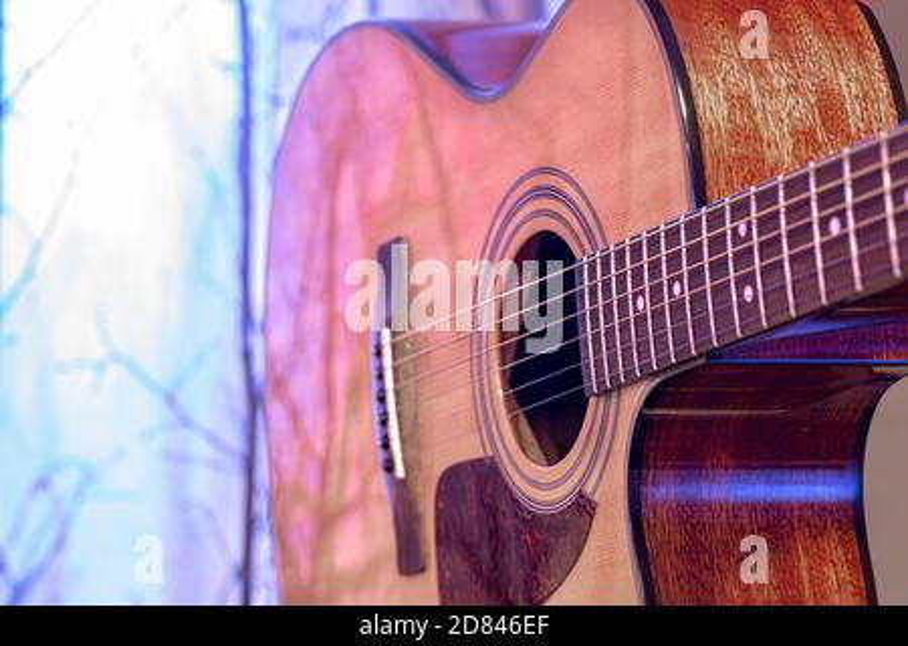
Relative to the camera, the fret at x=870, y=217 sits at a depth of 0.749 metres.
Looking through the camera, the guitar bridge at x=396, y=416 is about 1.073 metres away.
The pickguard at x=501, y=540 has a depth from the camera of 0.976 metres.
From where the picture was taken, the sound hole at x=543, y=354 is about 0.966 metres away.
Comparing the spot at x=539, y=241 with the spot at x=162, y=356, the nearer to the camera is the spot at x=539, y=241.
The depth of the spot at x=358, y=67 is 1.150 metres.
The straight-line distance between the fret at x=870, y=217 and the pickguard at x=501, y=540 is 0.291 metres.
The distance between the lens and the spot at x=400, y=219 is 1.093 metres.
